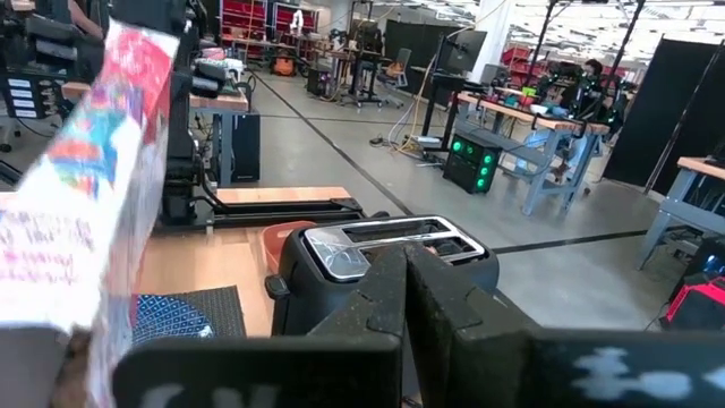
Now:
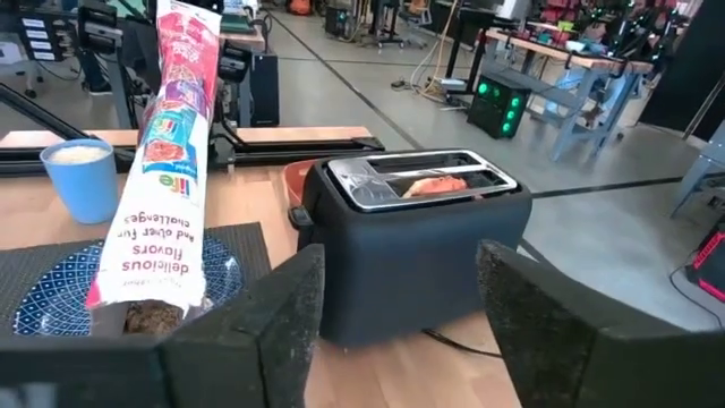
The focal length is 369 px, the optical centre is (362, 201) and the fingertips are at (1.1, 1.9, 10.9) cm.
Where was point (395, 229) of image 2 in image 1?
[369, 298]
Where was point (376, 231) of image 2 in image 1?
[349, 301]
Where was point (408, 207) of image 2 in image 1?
[381, 277]
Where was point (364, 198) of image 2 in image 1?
[338, 268]
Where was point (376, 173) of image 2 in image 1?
[351, 242]
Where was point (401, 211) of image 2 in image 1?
[374, 280]
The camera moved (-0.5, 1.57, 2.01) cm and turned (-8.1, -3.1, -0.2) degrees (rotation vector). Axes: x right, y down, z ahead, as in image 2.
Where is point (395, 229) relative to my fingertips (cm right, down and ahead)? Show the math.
Match in image 1: (369, 298)
Lens distortion: small
Without the rotation = (369, 298) rotated by (8.1, 3.1, 0.2) degrees = (388, 244)
Shift in y = 244 - 229 = 15 px
Pixels from centre = 244 - 201 = 43 px
Depth = (focal length * move down - pixels from centre * move ahead) / shift = (369 * 1.57 - 43 * 2.01) / 15 = (579.33 - 86.43) / 15 = 492.9 / 15 = 32.9 cm
Right of the camera = (x - centre x) * depth / focal length = (395 - 362) * 32.9 / 369 = 2.9 cm
Down from the camera = (y - centre y) * depth / focal length = (229 - 201) * 32.9 / 369 = 2.5 cm
Offset = (right, down, depth) - fingertips = (2.9, 2.5, 32.9) - (1.1, 1.9, 10.9) = (1.8, 0.6, 22.0) cm
If I closed now, would that point be between the fingertips? no
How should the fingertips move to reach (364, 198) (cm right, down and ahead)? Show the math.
Match in image 1: (338, 268)
Lens distortion: small
Without the rotation = (338, 268) rotated by (8.1, 3.1, 0.2) degrees = (358, 215)
Shift in y = 215 - 198 = 17 px
Pixels from centre = 215 - 201 = 14 px
Depth = (focal length * move down - pixels from centre * move ahead) / shift = (369 * 1.57 - 14 * 2.01) / 17 = (579.33 - 28.14) / 17 = 551.19 / 17 = 32.4 cm
Right of the camera = (x - centre x) * depth / focal length = (364 - 362) * 32.4 / 369 = 0.2 cm
Down from the camera = (y - centre y) * depth / focal length = (198 - 201) * 32.4 / 369 = -0.3 cm
Offset = (right, down, depth) - fingertips = (0.2, -0.3, 32.4) - (1.1, 1.9, 10.9) = (-0.9, -2.2, 21.5) cm
If I closed now, would that point be between the fingertips? no
